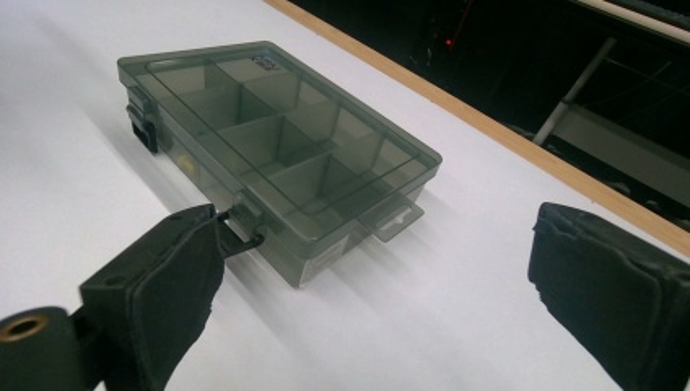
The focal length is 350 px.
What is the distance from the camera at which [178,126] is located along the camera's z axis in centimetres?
21.0

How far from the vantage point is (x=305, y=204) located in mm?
183

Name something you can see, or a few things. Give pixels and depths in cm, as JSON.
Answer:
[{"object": "box", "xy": [277, 139], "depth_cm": 25.6}]

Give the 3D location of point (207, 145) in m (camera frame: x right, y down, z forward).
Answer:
(-0.077, -0.029, 0.199)

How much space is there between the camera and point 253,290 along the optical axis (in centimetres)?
19.1

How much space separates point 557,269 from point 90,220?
0.741 feet

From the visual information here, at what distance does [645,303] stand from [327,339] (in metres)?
0.14

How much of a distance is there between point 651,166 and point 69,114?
5.776 feet

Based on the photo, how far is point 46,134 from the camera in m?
0.24

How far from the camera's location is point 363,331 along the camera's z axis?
0.19m

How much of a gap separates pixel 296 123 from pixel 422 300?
15.2 cm

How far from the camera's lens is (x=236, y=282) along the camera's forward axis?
19.2 cm

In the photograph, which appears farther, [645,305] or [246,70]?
[246,70]

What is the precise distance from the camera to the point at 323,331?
184mm

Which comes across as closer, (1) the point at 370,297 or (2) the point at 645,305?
(2) the point at 645,305

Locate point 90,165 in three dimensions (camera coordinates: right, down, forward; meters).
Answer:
(-0.165, -0.020, 0.228)

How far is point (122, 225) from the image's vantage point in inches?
7.92

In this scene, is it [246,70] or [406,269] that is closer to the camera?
[406,269]
